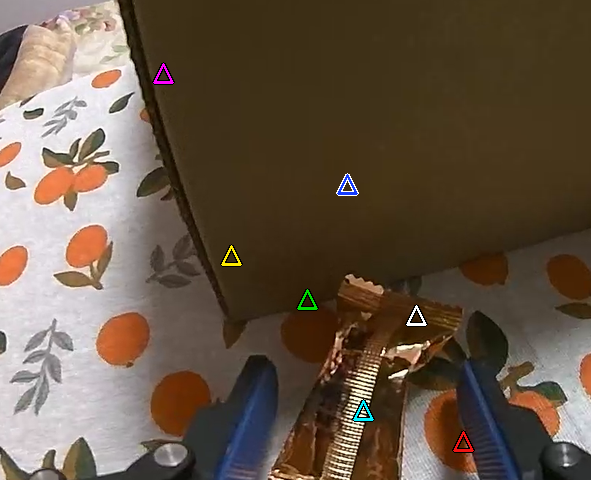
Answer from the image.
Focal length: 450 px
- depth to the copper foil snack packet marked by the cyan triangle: 10.7cm.
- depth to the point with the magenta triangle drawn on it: 7.3cm.
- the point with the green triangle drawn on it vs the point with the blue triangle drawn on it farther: The point with the green triangle drawn on it.
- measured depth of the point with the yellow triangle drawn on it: 11.8cm.
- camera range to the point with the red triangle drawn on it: 11.4cm.
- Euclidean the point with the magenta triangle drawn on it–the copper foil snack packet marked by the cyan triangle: 8.9cm.
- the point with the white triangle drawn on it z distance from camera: 11.9cm.
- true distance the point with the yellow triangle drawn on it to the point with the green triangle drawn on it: 3.6cm.
